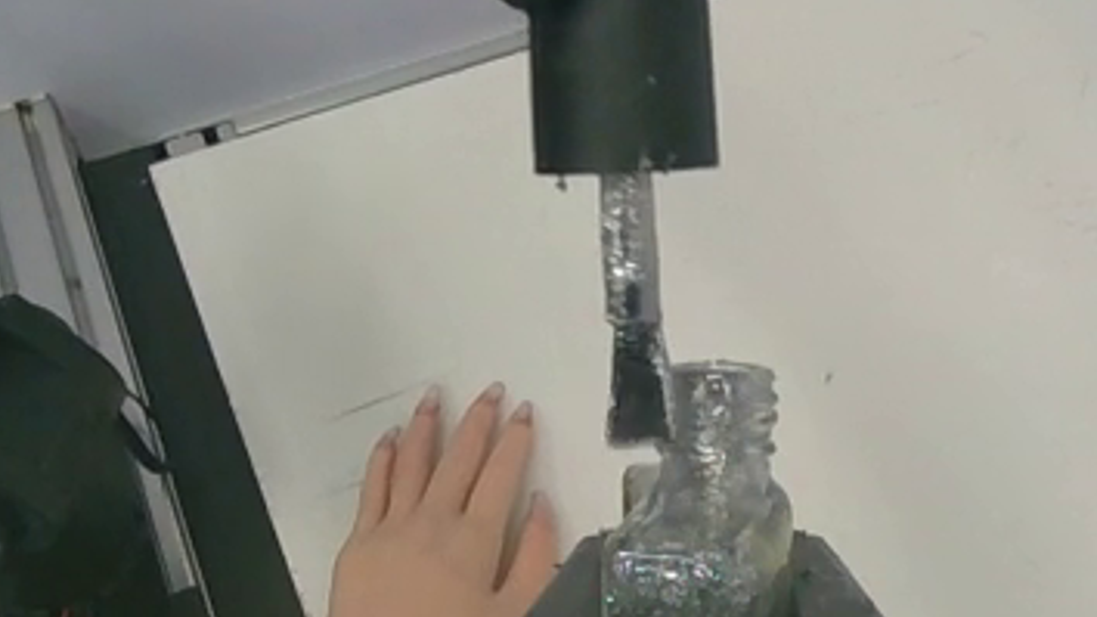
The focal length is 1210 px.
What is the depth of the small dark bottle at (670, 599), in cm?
12.1
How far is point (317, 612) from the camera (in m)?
0.53
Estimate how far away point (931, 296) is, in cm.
64.3
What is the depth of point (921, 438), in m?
0.59
